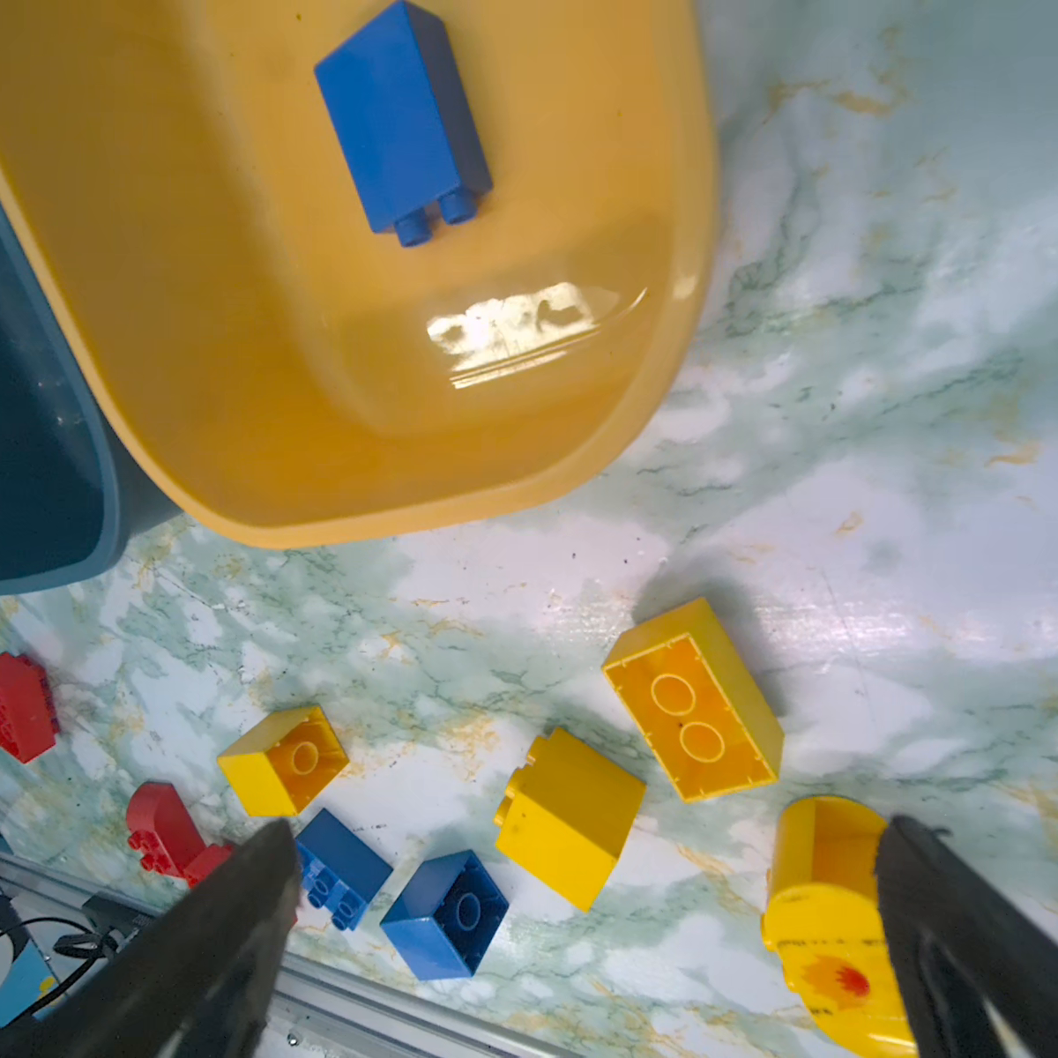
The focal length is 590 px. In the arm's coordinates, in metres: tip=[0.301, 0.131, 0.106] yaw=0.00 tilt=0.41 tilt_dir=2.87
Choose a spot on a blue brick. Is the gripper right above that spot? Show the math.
Blue brick: at (388, 78)
Where the gripper would land: (688, 607)
Error right in the image: about -0.077 m
Error up in the image: about 0.122 m
Image right, in the arm's axes = (cos(yaw), sin(yaw)) = (cos(0.00), sin(0.00)) = (1.000, 0.000)
Image up, in the arm's axes = (-sin(yaw), cos(yaw)) = (0.000, 1.000)
Move = error right * image right + error up * image up = -0.077 * (1.000, 0.000) + 0.122 * (0.000, 1.000) = (-0.077, 0.122) m
New position = tip + move = (0.301, 0.131) + (-0.077, 0.122) = (0.224, 0.253) m
Length of the move = sqrt((-0.077)^2 + 0.122^2) = 0.144 m
Lined up (within 0.02 m)? 0.144 >= 0.02, so no
